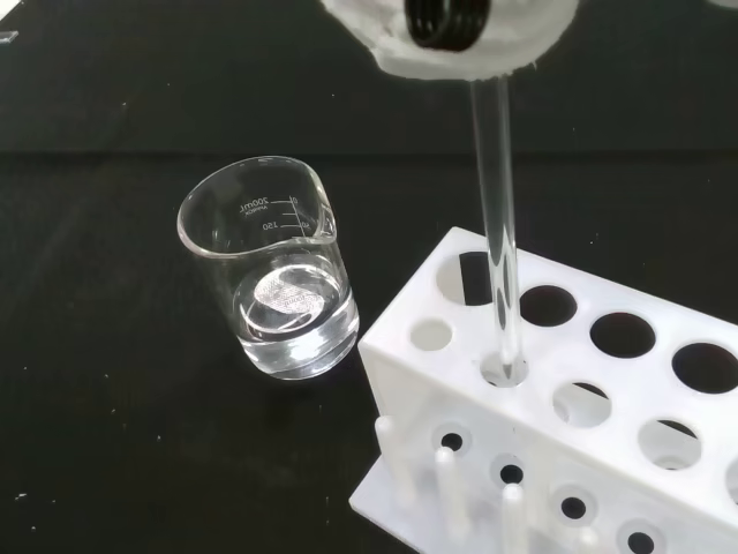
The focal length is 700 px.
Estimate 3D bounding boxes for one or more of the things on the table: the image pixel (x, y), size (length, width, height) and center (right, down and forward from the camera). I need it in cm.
- clear glass beaker: [262, 231]; [6.8, 6.5, 10.1]; [-4.5, 0.1, 35.4] cm

